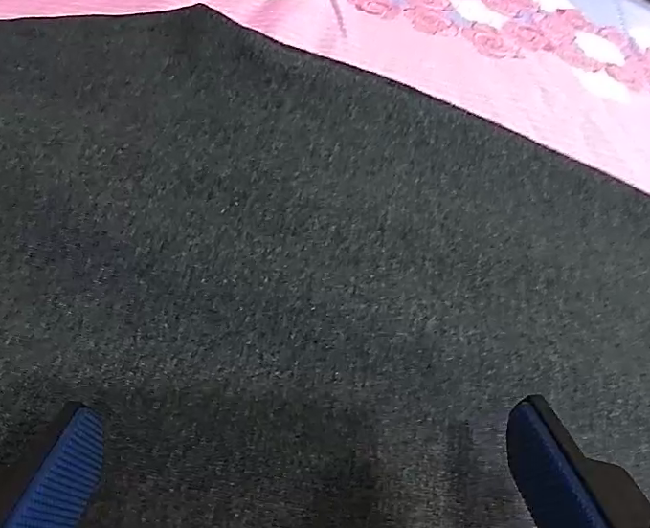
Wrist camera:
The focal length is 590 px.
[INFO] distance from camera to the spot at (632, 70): 35.2 cm.
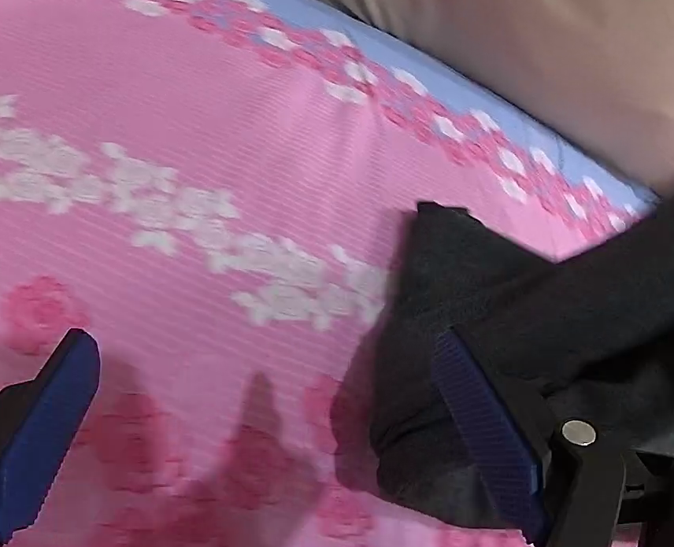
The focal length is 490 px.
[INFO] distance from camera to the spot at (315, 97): 40.2 cm.
